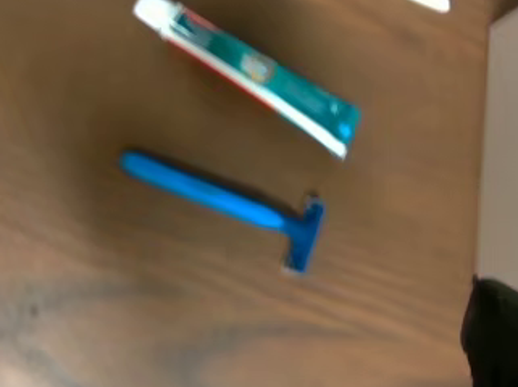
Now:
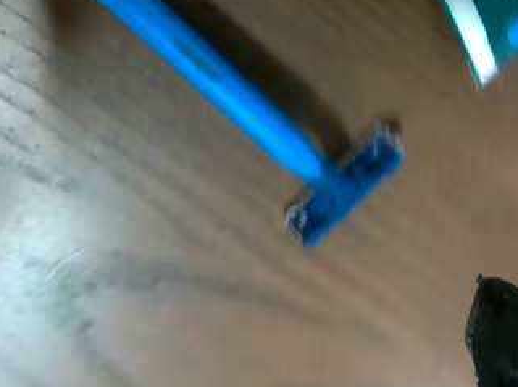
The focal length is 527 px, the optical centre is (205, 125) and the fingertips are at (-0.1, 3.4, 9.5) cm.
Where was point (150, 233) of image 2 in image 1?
[215, 305]
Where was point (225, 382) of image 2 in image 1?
out of view
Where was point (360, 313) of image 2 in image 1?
[364, 321]
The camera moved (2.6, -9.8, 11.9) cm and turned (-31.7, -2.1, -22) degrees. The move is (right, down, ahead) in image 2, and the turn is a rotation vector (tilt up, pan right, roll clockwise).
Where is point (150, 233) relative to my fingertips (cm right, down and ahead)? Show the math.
In image 1: (215, 305)
Lens distortion: small
Without the rotation = (215, 305) rotated by (31.7, 2.1, 22) degrees = (223, 7)
Disparity in y = 7 - 233 = -226 px
Pixels from centre = 7 - 125 = -118 px
Depth = (focal length * move down - pixels from centre * move ahead) / disparity = (527 * (-9.8) - (-118) * 11.9) / (-226) = (-5164.6 - (-1404.2)) / (-226) = -3760.4 / (-226) = 16.6 cm
Right of the camera = (x - centre x) * depth / focal length = (150 - 205) * 16.6 / 527 = -1.7 cm
Down from the camera = (y - centre y) * depth / focal length = (233 - 125) * 16.6 / 527 = 3.4 cm
From the fingertips = (right, down, depth) - fingertips = (-1.7, 3.4, 16.6) - (-0.1, 3.4, 9.5) = (-1.6, 0.0, 7.1) cm
Between the fingers? no
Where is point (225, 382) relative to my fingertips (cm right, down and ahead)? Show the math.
In image 1: out of view, so can't triangulate
Estimated depth ≈ 19.2 cm
Right of the camera = (x - centre x) * depth / focal length = (225 - 205) * 19.2 / 527 = 0.7 cm
Down from the camera = (y - centre y) * depth / focal length = (382 - 125) * 19.2 / 527 = 9.4 cm
From the fingertips = (right, down, depth) - fingertips = (0.7, 9.4, 19.2) - (-0.1, 3.4, 9.5) = (0.8, 6.0, 9.7) cm
Between the fingers? no
